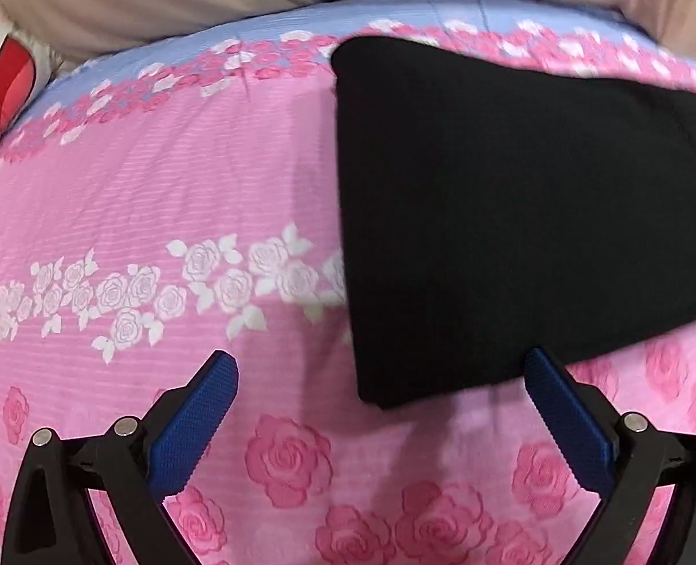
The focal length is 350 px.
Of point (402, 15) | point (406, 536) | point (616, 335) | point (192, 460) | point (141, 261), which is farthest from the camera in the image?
point (402, 15)

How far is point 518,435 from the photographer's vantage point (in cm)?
12.4

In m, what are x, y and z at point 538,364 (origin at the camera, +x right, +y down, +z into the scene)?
(0.065, 0.030, 0.107)

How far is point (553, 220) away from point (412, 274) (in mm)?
78

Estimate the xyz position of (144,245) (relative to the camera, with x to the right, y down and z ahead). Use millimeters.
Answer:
(-126, -20, 191)

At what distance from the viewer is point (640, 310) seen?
13.2 centimetres

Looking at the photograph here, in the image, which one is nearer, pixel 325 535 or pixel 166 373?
pixel 325 535

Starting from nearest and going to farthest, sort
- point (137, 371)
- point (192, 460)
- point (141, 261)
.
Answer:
point (192, 460)
point (137, 371)
point (141, 261)

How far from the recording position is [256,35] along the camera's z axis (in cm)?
33.4

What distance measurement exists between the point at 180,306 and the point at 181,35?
1.486ft

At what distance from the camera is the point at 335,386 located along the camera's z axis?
14.4 centimetres

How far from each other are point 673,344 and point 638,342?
1.24 inches

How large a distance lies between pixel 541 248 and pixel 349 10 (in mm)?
396

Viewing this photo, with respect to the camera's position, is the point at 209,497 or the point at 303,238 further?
the point at 303,238

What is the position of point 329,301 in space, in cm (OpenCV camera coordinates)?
(-0.9, 0.9, 16.4)

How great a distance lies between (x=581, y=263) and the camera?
0.141 metres

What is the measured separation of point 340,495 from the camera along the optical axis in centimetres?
12.1

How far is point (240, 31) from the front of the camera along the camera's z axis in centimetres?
34.7

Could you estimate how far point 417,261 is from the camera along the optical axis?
0.486ft

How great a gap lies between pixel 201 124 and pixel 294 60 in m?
0.117

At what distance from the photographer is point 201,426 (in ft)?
0.300

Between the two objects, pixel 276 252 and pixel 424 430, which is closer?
pixel 424 430

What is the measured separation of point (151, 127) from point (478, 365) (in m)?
0.310
